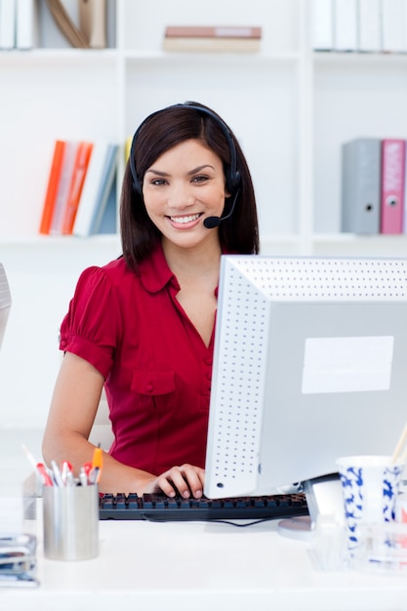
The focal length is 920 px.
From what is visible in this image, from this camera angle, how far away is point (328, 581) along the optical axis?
1071mm

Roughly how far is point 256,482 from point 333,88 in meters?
2.06

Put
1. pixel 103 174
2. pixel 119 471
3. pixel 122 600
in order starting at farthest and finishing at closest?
pixel 103 174 > pixel 119 471 > pixel 122 600

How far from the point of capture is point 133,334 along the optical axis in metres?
1.87

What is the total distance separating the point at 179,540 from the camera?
4.17 feet

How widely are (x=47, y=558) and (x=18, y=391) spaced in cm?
187

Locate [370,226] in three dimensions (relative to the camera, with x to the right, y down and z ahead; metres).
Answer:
(0.51, -0.24, 2.84)

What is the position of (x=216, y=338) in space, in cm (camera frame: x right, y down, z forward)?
(2, 4, 124)

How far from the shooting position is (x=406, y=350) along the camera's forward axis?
129cm

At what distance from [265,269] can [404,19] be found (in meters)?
1.86

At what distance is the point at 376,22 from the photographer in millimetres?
2809

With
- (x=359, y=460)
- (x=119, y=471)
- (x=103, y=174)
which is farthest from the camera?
(x=103, y=174)

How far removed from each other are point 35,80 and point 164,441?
1514 mm

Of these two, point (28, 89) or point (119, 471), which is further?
point (28, 89)

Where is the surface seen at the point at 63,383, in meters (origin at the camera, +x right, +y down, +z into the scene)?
(-0.27, 0.15, 1.77)

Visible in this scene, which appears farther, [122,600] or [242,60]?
[242,60]

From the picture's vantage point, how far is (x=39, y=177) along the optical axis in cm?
294

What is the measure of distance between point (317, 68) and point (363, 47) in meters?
0.24

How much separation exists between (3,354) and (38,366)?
118 millimetres

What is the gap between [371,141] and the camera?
2.81m

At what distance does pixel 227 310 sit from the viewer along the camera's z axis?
4.02 feet

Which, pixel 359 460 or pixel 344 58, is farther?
pixel 344 58

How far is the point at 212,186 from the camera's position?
189 centimetres
